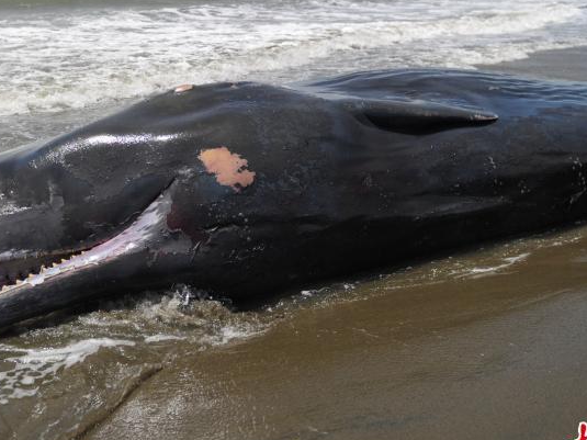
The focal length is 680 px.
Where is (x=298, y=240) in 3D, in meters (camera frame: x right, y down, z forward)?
(0.03, 0.12, 3.86)

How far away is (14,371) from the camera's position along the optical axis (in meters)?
3.17

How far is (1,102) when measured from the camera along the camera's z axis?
875 cm

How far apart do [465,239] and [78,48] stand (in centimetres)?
1141

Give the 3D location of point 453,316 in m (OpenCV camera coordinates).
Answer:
(0.85, 0.51, 3.74)

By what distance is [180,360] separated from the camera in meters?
3.31

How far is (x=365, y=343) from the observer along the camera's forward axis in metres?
3.48

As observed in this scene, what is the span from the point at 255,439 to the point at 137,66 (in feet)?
32.6

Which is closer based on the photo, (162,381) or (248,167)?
(162,381)

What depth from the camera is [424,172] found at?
4.23 m

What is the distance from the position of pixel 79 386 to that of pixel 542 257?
9.67 feet

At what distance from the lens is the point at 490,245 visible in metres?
4.61

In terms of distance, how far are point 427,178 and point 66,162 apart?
216 cm

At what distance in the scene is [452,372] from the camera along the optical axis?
10.5 ft

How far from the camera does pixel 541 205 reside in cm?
472

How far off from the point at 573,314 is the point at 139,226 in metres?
2.34

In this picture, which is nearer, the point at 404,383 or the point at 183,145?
the point at 404,383

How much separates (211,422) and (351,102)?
2216 millimetres

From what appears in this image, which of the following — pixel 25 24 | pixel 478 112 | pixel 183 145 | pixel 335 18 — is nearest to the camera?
pixel 183 145

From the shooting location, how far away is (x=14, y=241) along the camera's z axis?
3.57 meters

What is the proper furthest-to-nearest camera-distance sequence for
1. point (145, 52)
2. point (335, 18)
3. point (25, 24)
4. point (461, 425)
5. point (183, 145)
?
point (335, 18) → point (25, 24) → point (145, 52) → point (183, 145) → point (461, 425)

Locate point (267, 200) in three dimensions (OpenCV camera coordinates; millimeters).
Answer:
(-149, -111, 3769)

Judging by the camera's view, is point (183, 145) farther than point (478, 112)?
No
